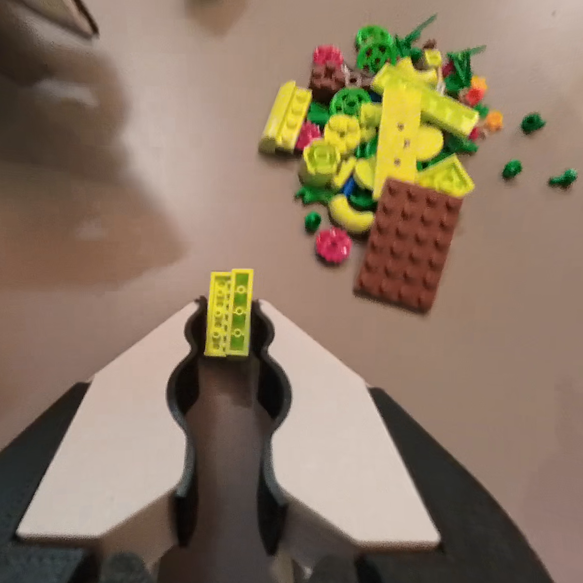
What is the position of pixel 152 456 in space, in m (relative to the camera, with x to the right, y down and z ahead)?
(-0.026, 0.031, 0.070)

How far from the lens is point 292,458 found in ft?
0.24

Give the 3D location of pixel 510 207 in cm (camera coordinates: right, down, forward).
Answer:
(9.6, -3.5, 21.3)

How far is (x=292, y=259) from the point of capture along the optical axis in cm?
18.0

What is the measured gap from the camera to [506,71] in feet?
0.82

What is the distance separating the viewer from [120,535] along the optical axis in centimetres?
5.7

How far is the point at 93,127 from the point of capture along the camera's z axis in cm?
18.5

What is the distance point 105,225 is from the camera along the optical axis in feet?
0.55

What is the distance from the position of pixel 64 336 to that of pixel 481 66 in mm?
244

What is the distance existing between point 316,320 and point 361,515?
108mm

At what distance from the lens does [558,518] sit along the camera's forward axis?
6.25 inches

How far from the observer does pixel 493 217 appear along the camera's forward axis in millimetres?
209

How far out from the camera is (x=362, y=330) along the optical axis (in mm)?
173

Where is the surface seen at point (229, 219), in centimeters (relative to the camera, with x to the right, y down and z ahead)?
(-2.9, -2.9, 18.1)

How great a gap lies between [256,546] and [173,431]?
0.08 m
